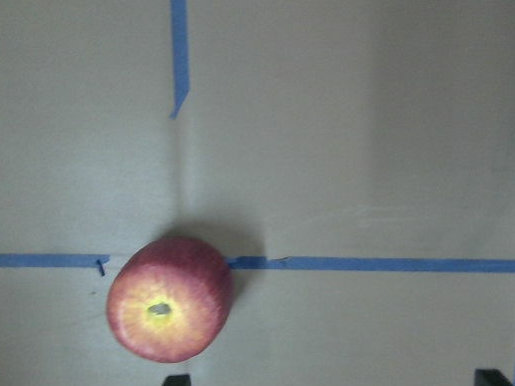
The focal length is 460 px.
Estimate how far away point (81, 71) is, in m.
0.294
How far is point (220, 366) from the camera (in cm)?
34.5
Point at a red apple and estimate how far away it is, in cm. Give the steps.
Position in the image: (170, 294)
Edges: (135, 353), (207, 245)
Size in the image = sqrt((207 - 135)^2 + (353 - 245)^2) = 130 px
Physical size ≈ 7.9 cm
Depth = focal length * physical size / size in the image = 460 * 7.9 / 130 = 28.0 cm
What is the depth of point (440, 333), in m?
0.338
